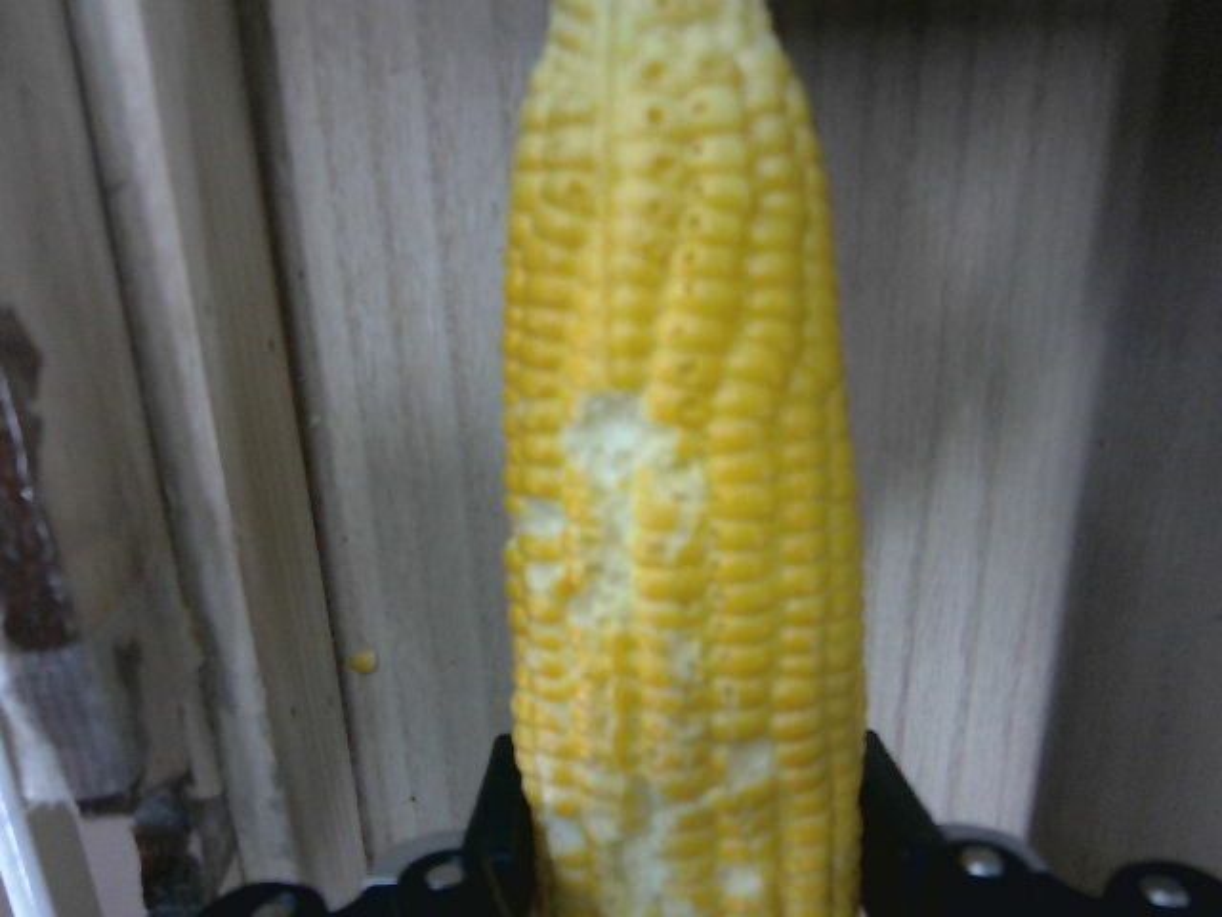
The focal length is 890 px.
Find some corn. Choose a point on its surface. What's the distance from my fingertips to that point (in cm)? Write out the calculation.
Where the fingertips would meet: at (684, 779), depth ≈ 16.0 cm
Corn: at (684, 558), depth ≈ 10.5 cm
Forward = object depth − fingertip depth = 10.5 − 16.0 = -5.5 cm
Right of the fingertips ≈ -0.4 cm
Down from the fingertips ≈ -4.6 cm
Distance = √(forward² + right² + down²) = √((-5.5)² + (-0.4)² + (-4.6)²) = 7.2 cm
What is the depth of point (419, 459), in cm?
17.1
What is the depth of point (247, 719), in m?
0.142
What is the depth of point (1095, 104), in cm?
15.9
